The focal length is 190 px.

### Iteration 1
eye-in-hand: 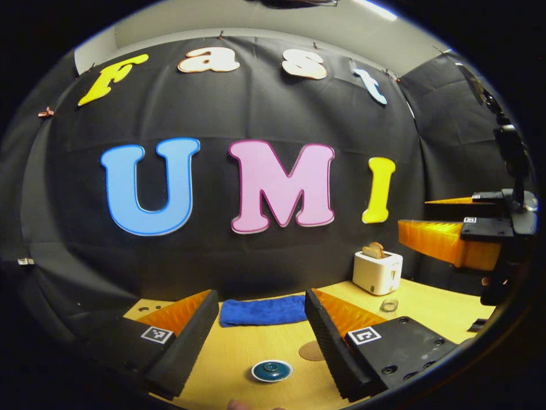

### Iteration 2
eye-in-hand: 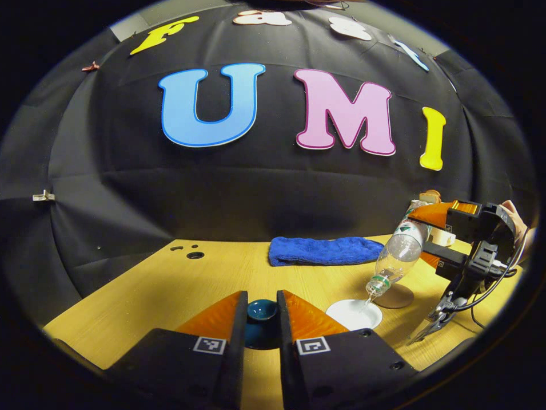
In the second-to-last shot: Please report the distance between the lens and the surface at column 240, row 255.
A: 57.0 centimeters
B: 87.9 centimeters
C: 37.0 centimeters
A: 57.0 centimeters
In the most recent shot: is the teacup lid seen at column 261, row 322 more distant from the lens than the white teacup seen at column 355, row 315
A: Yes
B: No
B: No
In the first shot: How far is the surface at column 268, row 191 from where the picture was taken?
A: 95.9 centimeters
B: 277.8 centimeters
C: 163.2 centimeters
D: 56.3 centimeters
D: 56.3 centimeters
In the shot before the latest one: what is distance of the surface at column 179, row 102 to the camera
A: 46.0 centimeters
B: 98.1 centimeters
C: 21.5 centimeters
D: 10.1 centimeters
A: 46.0 centimeters
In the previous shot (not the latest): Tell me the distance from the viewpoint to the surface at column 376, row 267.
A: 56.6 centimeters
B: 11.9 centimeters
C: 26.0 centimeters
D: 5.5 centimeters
A: 56.6 centimeters
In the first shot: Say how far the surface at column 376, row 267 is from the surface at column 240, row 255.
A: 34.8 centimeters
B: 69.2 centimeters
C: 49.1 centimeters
C: 49.1 centimeters
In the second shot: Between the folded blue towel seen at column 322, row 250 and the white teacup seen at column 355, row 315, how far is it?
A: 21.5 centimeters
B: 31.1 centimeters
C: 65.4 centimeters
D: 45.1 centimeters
B: 31.1 centimeters
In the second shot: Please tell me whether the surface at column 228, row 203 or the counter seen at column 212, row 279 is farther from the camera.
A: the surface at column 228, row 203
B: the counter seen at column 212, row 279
A: the surface at column 228, row 203
